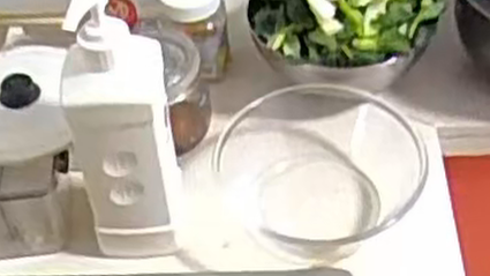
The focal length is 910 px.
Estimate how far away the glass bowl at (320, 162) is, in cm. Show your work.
Edges: (211, 167), (429, 167)
Actual size ~ 20.9 cm
Size in the image = 429 - 211 = 218 px
Distance from the camera = focal length * actual size / size in the image = 910 * 20.9 / 218 = 87.2 cm
